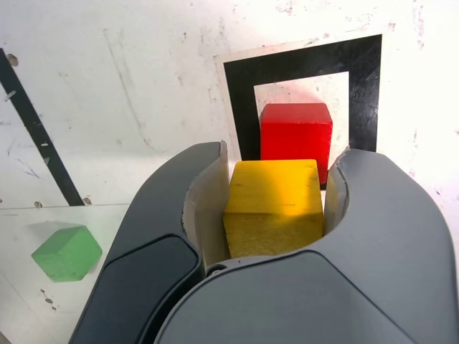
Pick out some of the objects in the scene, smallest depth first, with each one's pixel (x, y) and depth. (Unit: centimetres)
red cube: [289, 131]; 16.2 cm
green cube: [69, 254]; 27.5 cm

